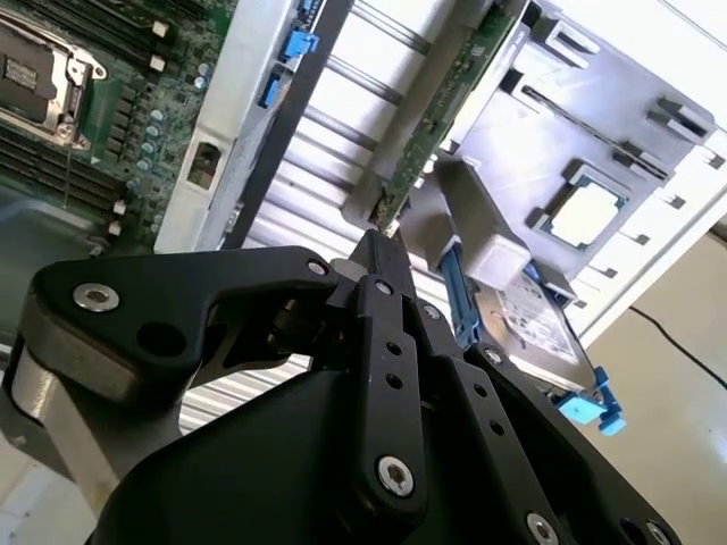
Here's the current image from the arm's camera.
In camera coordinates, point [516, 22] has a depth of 24.0 cm.
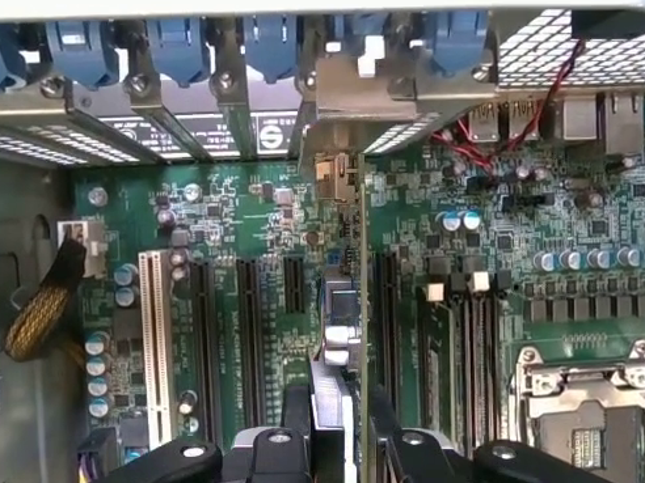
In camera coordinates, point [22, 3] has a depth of 7.6 cm.
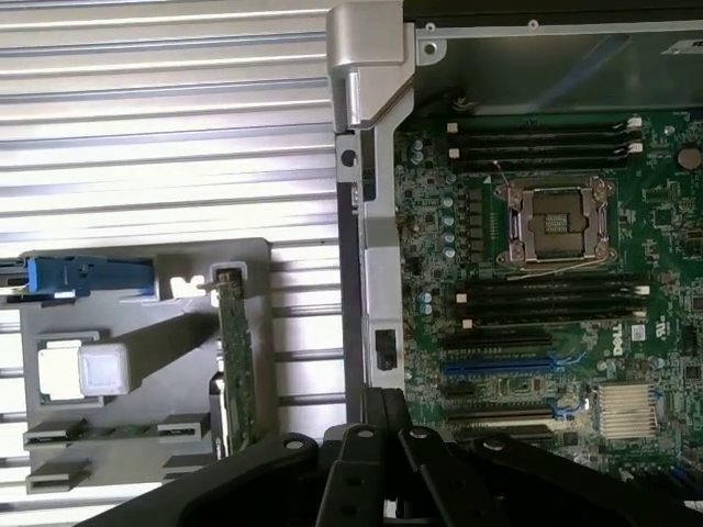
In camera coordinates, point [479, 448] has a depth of 10.7 cm.
